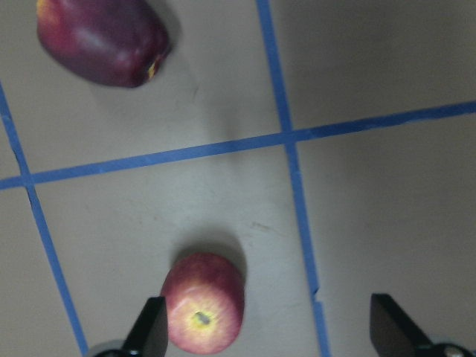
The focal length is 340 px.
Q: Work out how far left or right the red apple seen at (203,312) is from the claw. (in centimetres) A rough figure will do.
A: 4 to the left
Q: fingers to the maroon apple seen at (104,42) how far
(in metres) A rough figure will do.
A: 0.19
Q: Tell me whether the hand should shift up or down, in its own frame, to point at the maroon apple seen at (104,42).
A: up
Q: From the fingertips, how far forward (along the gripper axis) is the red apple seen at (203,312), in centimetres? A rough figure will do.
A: 10
